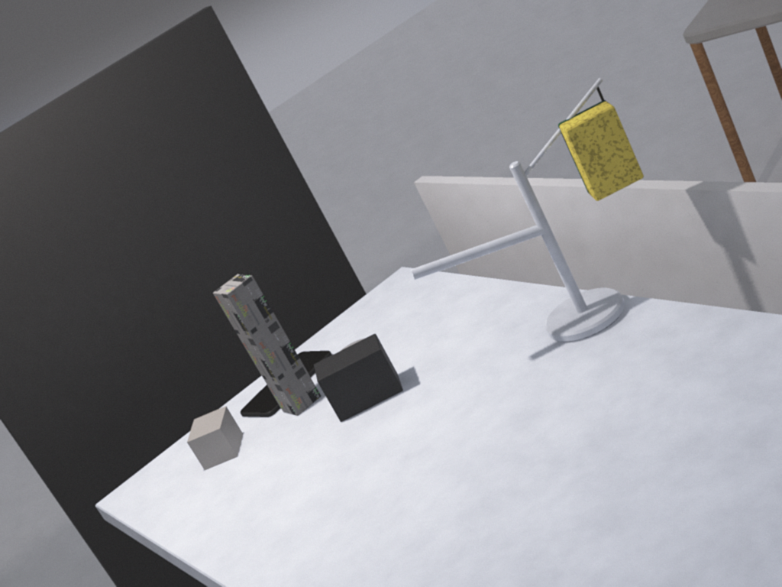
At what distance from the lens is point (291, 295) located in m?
2.227

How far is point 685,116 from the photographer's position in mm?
3955

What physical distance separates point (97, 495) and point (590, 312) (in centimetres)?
88.6

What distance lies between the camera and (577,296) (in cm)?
164.4

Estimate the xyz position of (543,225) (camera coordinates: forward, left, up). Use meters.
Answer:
(1.605, -0.188, 0.084)

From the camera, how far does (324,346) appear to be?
197.3 cm

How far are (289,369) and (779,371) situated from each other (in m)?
0.695

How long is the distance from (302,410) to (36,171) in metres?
0.563

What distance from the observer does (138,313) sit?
6.821ft

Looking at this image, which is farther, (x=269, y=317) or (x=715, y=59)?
(x=715, y=59)

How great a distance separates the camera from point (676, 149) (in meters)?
3.764

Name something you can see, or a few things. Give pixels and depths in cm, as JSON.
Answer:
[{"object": "sponge", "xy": [601, 150], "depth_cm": 155.3}]

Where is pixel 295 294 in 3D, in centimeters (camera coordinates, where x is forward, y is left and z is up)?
(223.1, 16.3, -0.2)

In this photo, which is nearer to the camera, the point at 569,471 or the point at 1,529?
the point at 569,471

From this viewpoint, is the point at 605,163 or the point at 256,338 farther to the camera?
the point at 256,338

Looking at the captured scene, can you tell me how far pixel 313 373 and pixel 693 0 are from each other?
3.513m

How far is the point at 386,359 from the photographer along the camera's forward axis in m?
1.705

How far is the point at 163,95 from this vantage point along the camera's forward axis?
6.790ft
